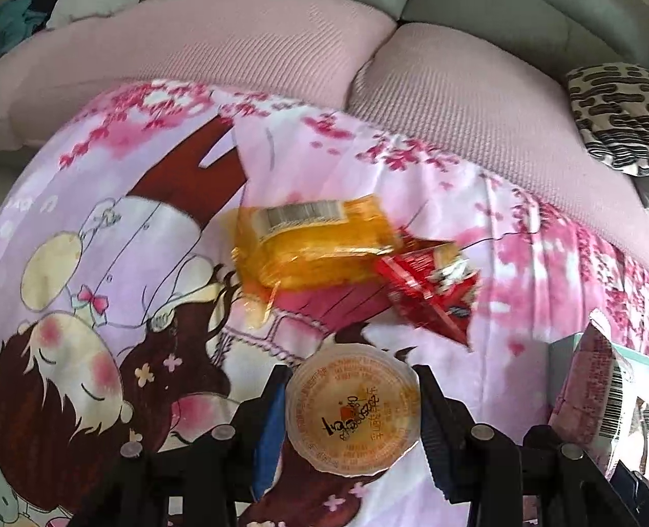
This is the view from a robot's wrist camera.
Say the depth of the jelly cup at (353, 409). (Unit: inches)

Roughly 4.0 in

For the surface at (270, 33) and the surface at (191, 135), how much farther from the camera is the first, in inches?

Roughly 5.9 in

please estimate depth for the surface at (235, 115)
(Unit: inches)

Roughly 10.3 in

depth from camera for the surface at (451, 383)
(Unit: inches)

Roughly 7.1 in

From the jelly cup at (353, 409), how far is the surface at (191, 135), in inches?

Roughly 9.8 in

